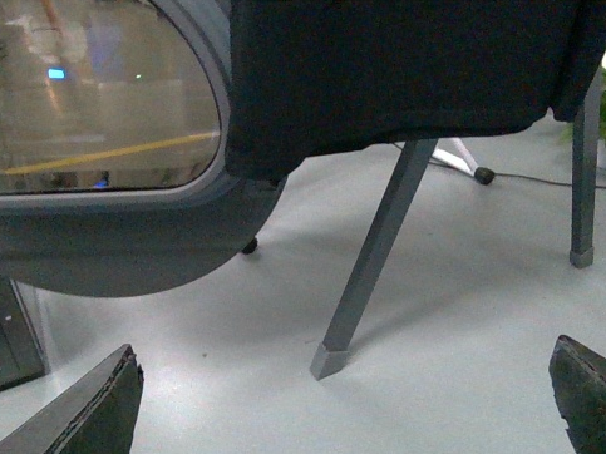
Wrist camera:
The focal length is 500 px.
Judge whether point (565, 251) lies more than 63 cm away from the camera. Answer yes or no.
Yes.
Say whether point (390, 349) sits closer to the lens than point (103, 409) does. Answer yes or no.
No.
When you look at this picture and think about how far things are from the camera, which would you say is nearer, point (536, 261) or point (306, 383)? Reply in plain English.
Pretty sure it's point (306, 383).
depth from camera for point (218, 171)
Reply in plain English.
Its depth is about 52.4 cm.
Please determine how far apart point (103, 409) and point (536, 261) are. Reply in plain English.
It's about 111.2 cm.
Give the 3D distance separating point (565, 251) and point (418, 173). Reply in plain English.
My estimate is 57.8 cm.
